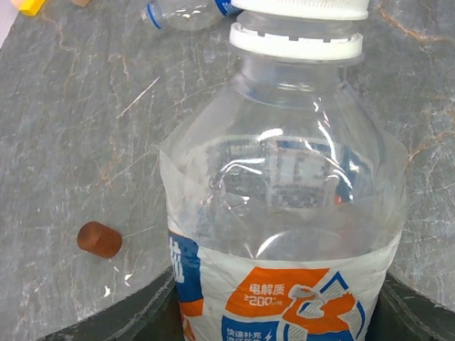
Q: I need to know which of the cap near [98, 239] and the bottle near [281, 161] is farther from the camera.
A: The cap
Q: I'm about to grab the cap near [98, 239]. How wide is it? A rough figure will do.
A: 4 centimeters
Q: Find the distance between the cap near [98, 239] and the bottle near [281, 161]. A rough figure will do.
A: 33 centimeters
